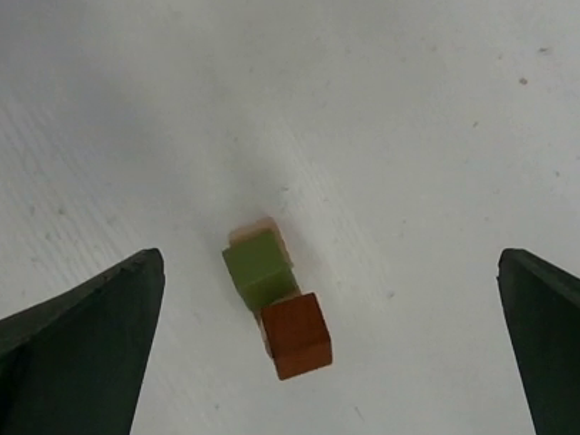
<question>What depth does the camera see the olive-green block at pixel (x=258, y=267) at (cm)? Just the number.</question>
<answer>29.2</answer>
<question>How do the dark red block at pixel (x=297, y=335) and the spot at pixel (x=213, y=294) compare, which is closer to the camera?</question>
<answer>dark red block at pixel (x=297, y=335)</answer>
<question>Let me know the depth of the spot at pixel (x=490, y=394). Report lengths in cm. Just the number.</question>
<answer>38.4</answer>
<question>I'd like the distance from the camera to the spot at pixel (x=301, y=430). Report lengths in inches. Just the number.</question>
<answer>14.6</answer>
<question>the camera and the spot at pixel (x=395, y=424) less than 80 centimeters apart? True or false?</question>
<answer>True</answer>
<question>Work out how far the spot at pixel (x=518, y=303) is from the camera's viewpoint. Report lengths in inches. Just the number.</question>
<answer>5.1</answer>
